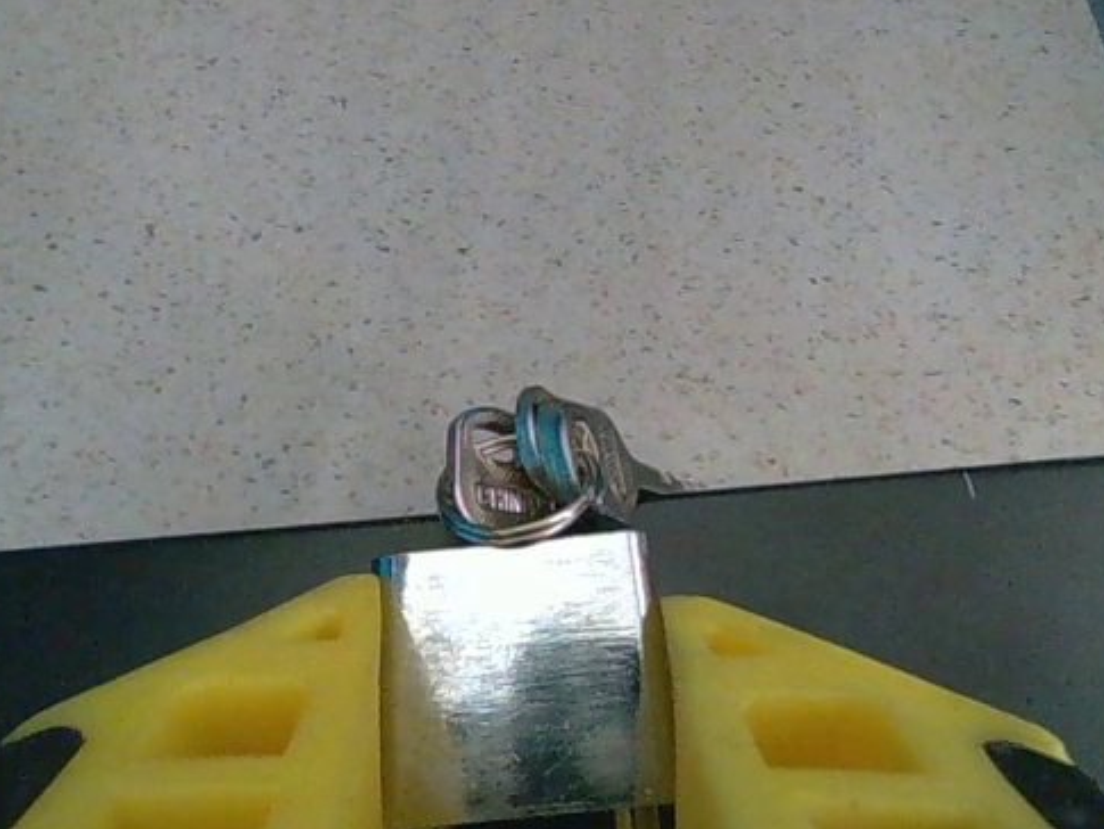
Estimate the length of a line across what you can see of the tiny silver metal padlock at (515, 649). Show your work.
Actual span ~ 2.4 cm
Endpoints: (505, 549), (532, 816)
Span in pixels = sqrt((532 - 505)**2 + (816 - 549)**2) = 268 px
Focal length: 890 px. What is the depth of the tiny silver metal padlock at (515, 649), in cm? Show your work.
Distance = focal length * actual span / span in pixels = 890 * 2.4 / 268 = 8.0 cm
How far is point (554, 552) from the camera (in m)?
0.090
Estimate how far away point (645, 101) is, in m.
0.404
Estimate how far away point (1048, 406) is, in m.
0.320
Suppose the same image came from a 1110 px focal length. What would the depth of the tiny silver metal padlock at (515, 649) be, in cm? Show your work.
Distance = focal length * actual span / span in pixels = 1110 * 2.4 / 268 = 9.9 cm
